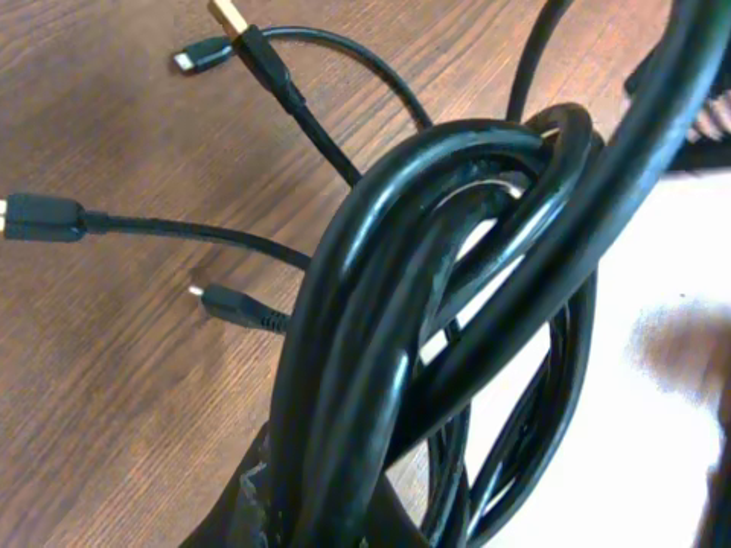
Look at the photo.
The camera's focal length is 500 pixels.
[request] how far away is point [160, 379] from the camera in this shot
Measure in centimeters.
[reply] 22.5 centimeters
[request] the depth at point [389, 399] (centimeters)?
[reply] 6.8 centimeters
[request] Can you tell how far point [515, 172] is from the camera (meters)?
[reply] 0.092 meters
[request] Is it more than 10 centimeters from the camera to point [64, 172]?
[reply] yes
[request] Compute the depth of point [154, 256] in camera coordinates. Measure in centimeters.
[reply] 23.7 centimeters
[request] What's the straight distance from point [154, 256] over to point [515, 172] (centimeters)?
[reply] 19.7 centimeters
